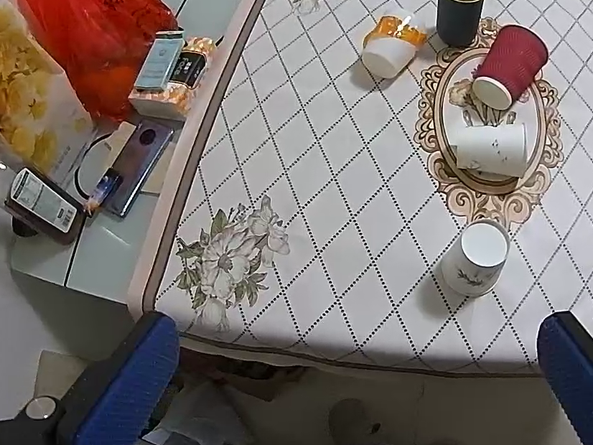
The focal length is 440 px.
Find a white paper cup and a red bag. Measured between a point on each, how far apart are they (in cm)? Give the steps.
White paper cup: at (469, 266), depth ~ 44.1 cm
Red bag: at (95, 16), depth ~ 57.2 cm
Gap across the image ~ 63.4 cm
Depth gap = 57.2 - 44.1 = 13.1 cm
Straight-line distance = sqrt(gap across the image**2 + depth gap**2) = sqrt(63.4**2 + 13.1**2) = 64.7 cm
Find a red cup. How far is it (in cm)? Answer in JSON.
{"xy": [517, 52], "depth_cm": 57.5}
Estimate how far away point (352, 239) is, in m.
0.55
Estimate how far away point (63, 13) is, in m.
0.54
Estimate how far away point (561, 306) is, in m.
0.49
